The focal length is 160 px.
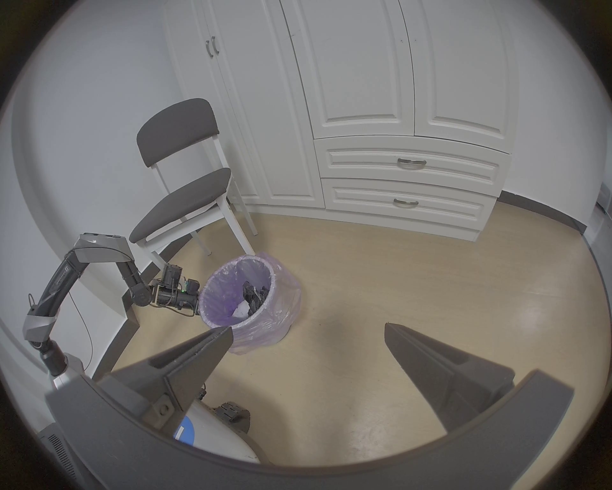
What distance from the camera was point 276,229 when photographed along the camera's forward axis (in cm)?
99.2

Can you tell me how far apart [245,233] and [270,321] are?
77.5 centimetres

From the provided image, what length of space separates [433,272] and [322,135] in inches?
28.43

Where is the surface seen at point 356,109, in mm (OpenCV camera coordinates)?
(185, -496, 483)

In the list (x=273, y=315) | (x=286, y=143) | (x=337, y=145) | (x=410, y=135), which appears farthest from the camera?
(x=286, y=143)

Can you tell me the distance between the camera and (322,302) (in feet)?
1.928

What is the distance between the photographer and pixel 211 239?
107.1cm

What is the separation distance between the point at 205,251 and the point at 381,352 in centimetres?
103.4

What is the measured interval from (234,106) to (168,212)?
2.086 feet

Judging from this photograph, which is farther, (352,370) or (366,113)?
(366,113)

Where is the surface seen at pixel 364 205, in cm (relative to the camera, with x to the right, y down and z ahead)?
(28.4, -19.6, 76.9)

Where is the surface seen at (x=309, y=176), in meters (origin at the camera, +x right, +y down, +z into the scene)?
(0.020, -0.342, 0.782)

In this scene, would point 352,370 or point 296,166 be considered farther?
point 296,166

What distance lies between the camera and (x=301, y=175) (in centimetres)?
80.0

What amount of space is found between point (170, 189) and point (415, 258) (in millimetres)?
1542

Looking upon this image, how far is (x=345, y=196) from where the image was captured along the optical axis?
78.2 centimetres

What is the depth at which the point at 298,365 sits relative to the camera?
44.3cm

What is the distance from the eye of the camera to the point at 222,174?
22.25 inches

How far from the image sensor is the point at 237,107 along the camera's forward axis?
0.636 metres

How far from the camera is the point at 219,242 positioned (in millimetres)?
1018

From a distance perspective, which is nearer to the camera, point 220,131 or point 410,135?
point 410,135

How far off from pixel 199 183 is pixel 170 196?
0.180 m

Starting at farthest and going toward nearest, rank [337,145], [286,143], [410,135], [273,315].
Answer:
[286,143] > [337,145] > [410,135] > [273,315]
